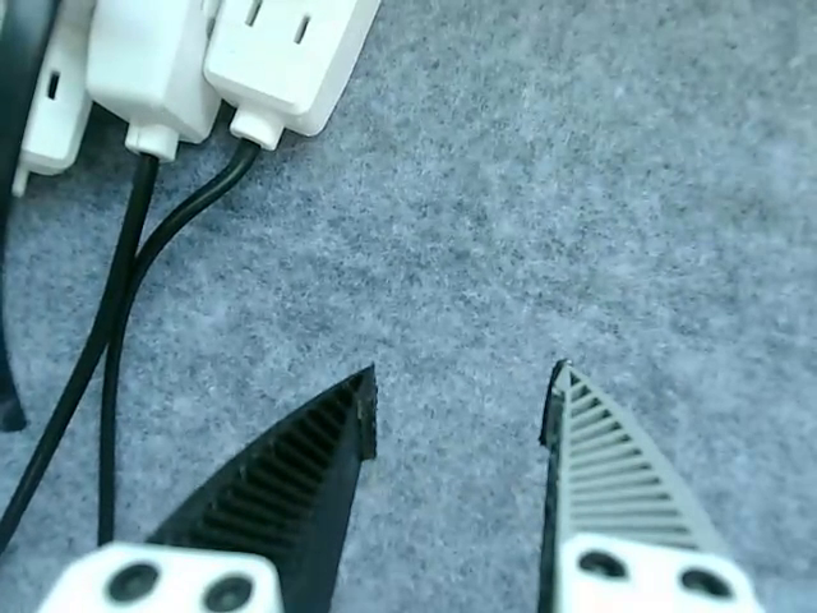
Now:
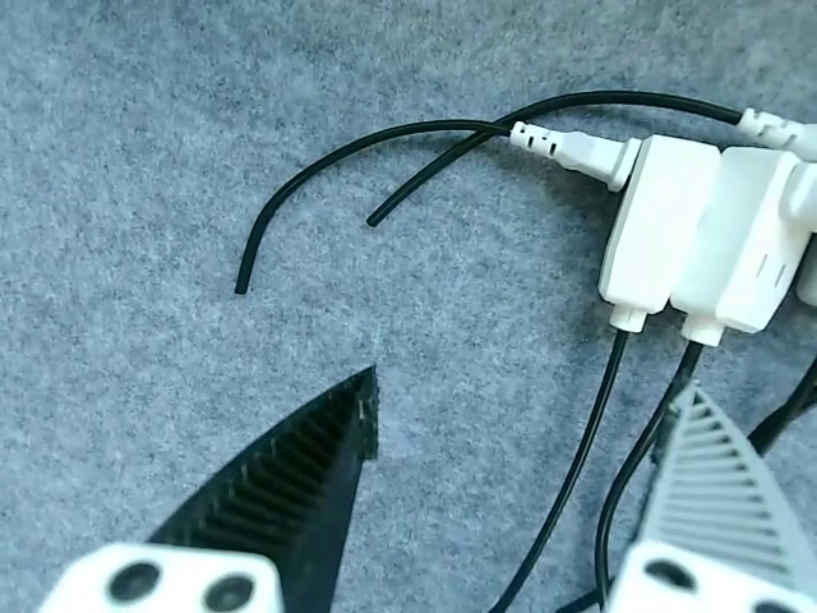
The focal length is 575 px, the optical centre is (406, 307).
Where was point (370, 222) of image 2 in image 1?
out of view
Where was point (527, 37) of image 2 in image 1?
out of view
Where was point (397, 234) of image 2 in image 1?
out of view
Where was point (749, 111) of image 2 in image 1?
out of view
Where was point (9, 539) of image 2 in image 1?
out of view
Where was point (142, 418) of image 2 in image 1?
out of view
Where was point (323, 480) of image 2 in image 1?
on the gripper
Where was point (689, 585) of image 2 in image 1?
on the gripper
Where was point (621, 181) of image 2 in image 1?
out of view
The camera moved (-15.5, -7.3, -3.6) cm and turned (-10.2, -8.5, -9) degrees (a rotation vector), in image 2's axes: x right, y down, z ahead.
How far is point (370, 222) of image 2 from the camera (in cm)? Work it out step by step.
Match in image 1: out of view, so can't triangulate
Estimated depth ≈ 20.8 cm
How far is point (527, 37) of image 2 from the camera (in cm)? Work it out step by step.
Match in image 1: out of view, so can't triangulate
Estimated depth ≈ 19.4 cm
